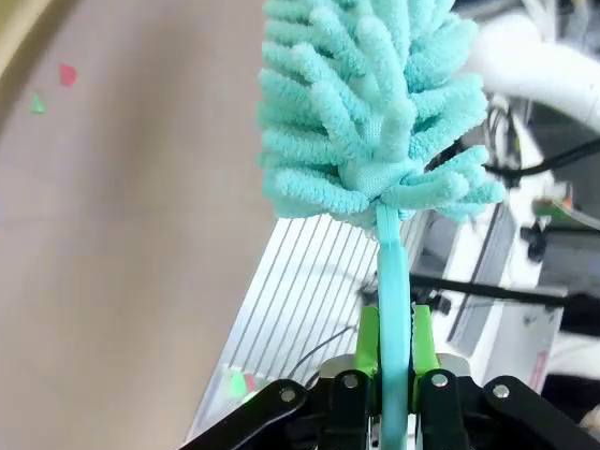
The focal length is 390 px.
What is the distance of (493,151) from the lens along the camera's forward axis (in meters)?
0.991

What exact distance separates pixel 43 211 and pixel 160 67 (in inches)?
9.54

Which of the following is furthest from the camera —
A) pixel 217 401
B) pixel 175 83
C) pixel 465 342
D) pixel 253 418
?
pixel 465 342

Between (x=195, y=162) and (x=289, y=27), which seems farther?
(x=195, y=162)

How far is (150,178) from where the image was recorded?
1.567ft

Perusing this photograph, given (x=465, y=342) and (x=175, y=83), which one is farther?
(x=465, y=342)

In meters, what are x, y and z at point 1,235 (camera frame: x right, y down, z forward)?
(-0.358, 0.012, 0.371)

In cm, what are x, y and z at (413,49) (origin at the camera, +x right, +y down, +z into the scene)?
(4.2, -6.4, 12.9)

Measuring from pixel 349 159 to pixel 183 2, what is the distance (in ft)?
1.635

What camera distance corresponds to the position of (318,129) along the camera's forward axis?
0.134 meters

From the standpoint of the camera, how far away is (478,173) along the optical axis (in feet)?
0.420

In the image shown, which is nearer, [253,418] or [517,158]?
[253,418]

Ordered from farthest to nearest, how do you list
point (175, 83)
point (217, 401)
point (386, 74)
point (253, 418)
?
point (217, 401) > point (175, 83) > point (386, 74) > point (253, 418)

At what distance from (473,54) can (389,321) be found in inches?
23.70

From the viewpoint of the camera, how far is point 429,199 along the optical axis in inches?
4.64

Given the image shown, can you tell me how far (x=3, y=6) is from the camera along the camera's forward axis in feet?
1.114

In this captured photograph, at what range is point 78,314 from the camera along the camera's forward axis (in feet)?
1.404

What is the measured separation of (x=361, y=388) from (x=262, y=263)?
25.27 inches

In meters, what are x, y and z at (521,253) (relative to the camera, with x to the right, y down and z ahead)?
(0.716, 0.093, 1.121)

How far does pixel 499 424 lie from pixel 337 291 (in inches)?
29.93

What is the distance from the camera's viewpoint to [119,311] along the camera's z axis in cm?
45.8

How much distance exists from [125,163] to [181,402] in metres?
0.341

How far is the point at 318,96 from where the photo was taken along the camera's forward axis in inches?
4.61
